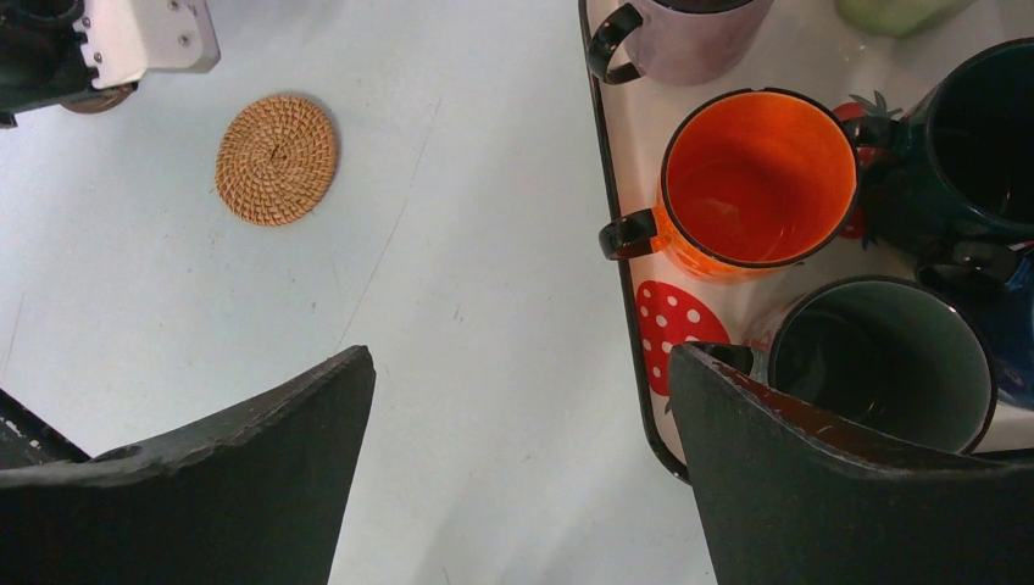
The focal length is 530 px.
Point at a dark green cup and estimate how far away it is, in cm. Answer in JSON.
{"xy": [963, 116], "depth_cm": 27.3}
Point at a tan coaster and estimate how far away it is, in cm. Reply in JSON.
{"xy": [278, 149], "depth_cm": 38.6}
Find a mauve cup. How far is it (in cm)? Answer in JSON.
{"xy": [687, 37], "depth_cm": 27.7}
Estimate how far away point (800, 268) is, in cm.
31.6
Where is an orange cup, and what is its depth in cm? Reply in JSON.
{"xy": [759, 170], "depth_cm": 30.9}
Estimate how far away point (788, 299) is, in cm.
31.4
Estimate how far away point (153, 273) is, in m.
0.398
